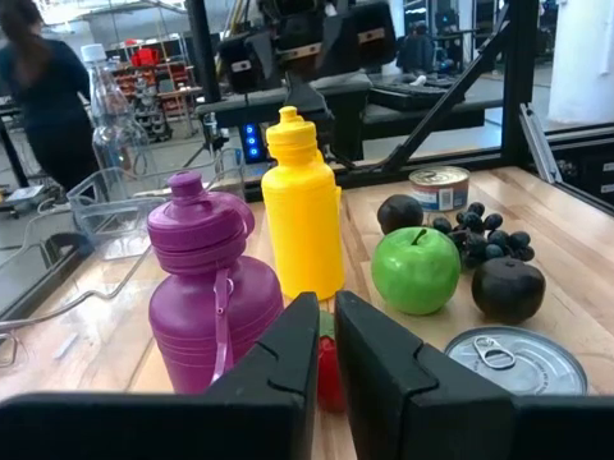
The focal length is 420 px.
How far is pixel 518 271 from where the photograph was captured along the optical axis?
1.160 ft

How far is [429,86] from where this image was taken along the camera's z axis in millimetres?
1214

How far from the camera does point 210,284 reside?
0.20m

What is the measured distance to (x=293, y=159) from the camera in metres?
0.39

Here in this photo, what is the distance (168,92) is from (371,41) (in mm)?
4807

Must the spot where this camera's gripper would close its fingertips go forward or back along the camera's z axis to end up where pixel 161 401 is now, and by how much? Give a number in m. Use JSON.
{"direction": "back", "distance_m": 0.075}

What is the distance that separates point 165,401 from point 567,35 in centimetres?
460.7

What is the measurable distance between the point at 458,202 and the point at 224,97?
76.6cm

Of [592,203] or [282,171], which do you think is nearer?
[282,171]

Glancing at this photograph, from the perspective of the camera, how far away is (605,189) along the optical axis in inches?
30.52

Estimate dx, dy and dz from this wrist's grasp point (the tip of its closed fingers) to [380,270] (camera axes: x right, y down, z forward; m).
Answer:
(0.062, 0.017, 0.277)

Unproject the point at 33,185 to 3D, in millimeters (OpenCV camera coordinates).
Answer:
(-3155, -511, 4606)

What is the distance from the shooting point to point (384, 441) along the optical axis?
70 millimetres

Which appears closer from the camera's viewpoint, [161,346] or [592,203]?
[161,346]

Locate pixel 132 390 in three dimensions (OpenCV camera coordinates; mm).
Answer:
(-150, 138, 346)

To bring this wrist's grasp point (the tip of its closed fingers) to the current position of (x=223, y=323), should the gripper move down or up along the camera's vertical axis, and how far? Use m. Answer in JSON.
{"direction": "down", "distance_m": 0.023}

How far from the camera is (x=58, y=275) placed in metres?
0.55

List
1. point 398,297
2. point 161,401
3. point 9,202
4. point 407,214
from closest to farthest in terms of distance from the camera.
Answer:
point 161,401
point 398,297
point 407,214
point 9,202

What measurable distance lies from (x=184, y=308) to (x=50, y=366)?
0.958 ft

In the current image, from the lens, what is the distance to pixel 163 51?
4.60 meters

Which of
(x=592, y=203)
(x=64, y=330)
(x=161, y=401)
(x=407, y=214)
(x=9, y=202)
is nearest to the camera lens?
(x=161, y=401)

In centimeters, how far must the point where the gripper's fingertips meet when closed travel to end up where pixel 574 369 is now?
24.0

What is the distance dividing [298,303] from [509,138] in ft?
2.52

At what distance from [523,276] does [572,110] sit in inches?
169.28

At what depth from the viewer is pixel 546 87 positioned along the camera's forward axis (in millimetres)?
4347

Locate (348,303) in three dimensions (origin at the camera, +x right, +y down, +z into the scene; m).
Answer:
(0.010, 0.017, 0.098)

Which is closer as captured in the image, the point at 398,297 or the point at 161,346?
the point at 161,346
